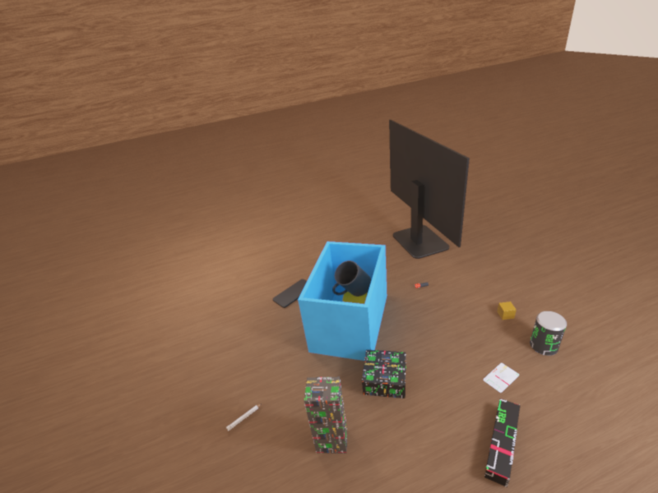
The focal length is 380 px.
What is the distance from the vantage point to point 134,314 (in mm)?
1431

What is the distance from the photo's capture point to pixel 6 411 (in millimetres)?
1123

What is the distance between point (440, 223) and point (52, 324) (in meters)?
1.518

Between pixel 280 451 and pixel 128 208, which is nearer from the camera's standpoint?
pixel 280 451

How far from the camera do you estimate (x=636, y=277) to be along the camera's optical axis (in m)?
1.303

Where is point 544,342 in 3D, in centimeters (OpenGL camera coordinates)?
(60.2, -26.7, -105.2)

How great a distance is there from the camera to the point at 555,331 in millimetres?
1019

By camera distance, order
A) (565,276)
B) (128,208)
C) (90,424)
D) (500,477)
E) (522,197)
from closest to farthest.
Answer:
(500,477) → (90,424) → (565,276) → (522,197) → (128,208)

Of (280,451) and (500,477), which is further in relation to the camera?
(280,451)

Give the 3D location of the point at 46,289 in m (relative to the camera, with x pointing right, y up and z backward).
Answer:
(-1.224, -0.187, -1.633)

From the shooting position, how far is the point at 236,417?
3.352 ft

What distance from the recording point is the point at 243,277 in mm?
1551

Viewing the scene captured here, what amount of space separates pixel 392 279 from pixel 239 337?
0.595 m

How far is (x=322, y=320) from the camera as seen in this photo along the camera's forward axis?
108.5cm

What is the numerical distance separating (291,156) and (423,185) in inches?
57.40

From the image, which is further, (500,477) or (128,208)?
(128,208)

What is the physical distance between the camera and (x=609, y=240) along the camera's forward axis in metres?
1.490

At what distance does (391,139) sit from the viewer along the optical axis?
1619mm

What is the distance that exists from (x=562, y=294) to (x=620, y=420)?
456mm

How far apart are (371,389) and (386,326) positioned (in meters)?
0.264

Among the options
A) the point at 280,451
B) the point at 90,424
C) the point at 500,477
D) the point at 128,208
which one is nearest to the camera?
the point at 500,477

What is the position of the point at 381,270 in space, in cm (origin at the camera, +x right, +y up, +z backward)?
(16.5, -7.7, -119.3)

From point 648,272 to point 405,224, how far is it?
0.896m
